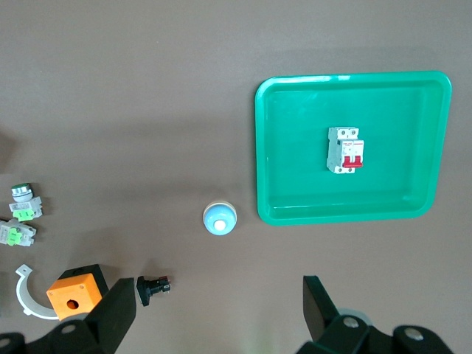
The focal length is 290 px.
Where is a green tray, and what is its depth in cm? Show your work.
Pixel: (399, 110)
Endpoints: (257, 151), (442, 144)
Span in pixels = √((442 − 257)² + (151 − 144)²) = 185 px
Actual span ≈ 33.2 cm
Depth = focal length × actual span ÷ span in pixels = 290 × 33.2 ÷ 185 = 52.0 cm
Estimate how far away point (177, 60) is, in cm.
47.0
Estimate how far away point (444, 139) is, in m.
0.53
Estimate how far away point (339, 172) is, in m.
0.49
